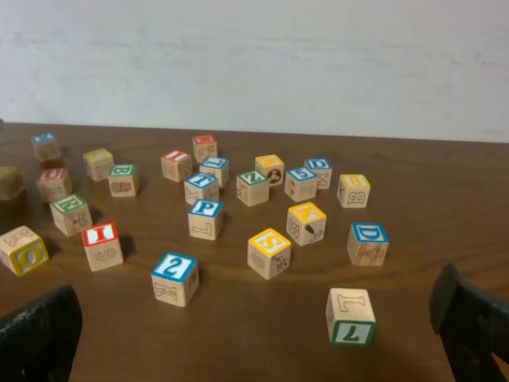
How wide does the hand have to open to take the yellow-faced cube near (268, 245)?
4 centimetres
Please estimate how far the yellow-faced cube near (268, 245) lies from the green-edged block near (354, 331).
10 centimetres
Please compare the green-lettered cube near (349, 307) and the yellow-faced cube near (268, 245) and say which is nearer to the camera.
the green-lettered cube
